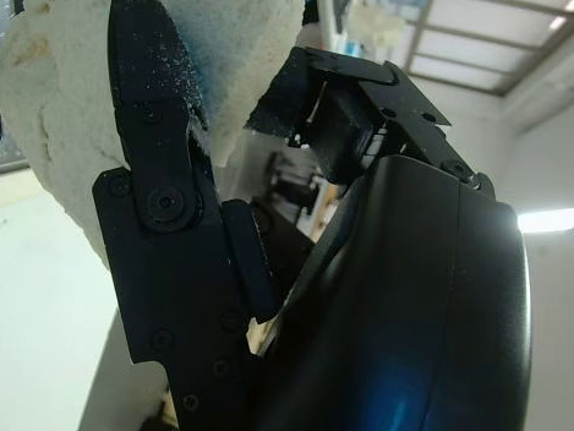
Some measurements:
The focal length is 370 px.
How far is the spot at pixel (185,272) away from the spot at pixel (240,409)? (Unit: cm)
2.8 cm

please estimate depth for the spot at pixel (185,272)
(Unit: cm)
7.2 cm

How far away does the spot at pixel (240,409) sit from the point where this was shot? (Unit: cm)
6.8 cm

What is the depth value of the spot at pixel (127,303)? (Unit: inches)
2.8 in

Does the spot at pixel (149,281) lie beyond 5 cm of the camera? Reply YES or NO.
YES

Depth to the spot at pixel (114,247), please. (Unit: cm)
7.1 cm

